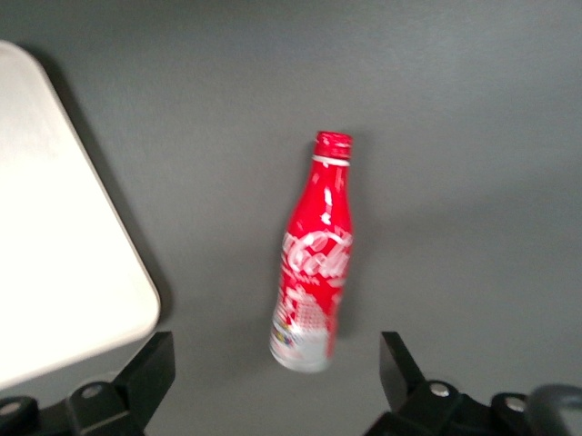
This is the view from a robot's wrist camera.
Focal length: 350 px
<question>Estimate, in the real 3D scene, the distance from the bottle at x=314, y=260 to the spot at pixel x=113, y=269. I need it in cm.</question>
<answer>18.0 cm</answer>
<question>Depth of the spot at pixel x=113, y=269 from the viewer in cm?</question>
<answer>30.5 cm</answer>
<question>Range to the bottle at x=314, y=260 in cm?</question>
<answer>26.1 cm</answer>
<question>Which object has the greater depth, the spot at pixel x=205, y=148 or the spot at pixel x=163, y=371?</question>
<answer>the spot at pixel x=205, y=148</answer>
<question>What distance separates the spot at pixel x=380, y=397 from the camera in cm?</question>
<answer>32.7 cm</answer>
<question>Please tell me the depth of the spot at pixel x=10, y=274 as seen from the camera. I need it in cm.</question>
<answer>31.0 cm</answer>
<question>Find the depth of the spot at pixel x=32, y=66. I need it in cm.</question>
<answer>27.5 cm</answer>
